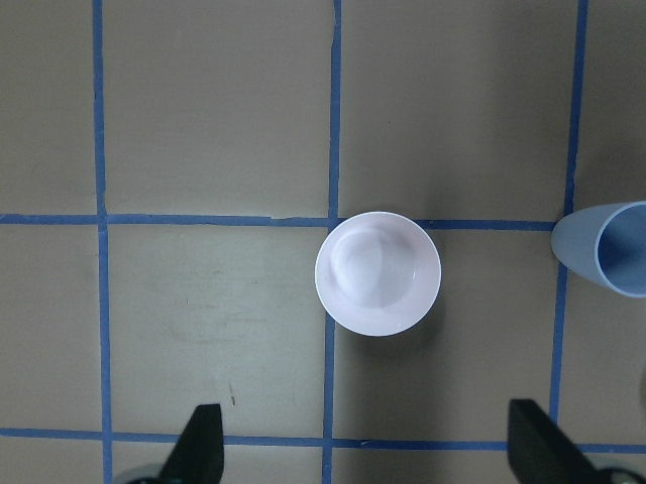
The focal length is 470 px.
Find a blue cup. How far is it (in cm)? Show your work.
Pixel: (596, 251)
Endpoints: (598, 206), (598, 283)
Size in pixels = 283 − 206 = 77 px
Physical size ≈ 6.9 cm
Depth = focal length × physical size / size in pixels = 470 × 6.9 / 77 = 42.1 cm
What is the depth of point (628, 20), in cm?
45.8
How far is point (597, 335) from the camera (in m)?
0.490
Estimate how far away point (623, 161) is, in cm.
47.2
